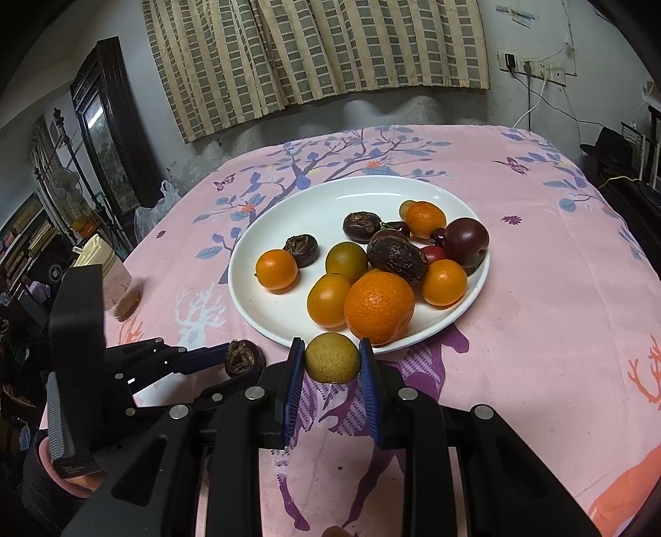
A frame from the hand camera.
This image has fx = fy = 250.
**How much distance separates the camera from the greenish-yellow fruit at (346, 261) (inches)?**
It's about 8.2 in away.

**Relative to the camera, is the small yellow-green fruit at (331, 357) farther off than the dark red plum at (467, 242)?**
nope

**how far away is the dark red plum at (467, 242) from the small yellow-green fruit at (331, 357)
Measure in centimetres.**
Best guess: 14.0 cm.

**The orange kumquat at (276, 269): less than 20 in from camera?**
yep

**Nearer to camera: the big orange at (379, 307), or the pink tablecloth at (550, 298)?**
Going with the big orange.

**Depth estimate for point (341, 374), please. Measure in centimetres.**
Maybe 10.7 cm.

